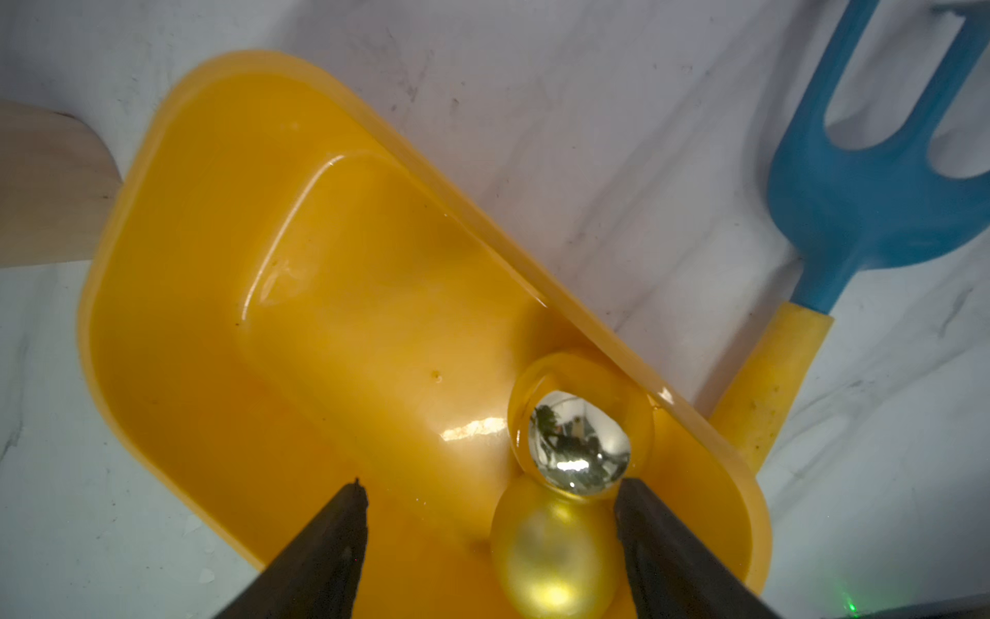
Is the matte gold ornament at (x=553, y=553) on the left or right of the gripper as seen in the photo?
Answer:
right
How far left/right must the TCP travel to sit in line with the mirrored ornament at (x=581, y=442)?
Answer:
right: 0.033 m
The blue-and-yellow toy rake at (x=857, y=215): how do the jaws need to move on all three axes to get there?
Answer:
right: 0.129 m, up: 0.059 m, forward: 0.061 m
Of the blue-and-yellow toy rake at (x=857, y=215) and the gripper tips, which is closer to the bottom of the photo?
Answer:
the gripper tips
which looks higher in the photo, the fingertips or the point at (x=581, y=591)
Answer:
the fingertips
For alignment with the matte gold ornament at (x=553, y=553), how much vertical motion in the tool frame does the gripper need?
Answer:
down: 0.048 m
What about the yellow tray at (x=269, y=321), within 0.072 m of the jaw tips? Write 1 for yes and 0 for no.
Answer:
0
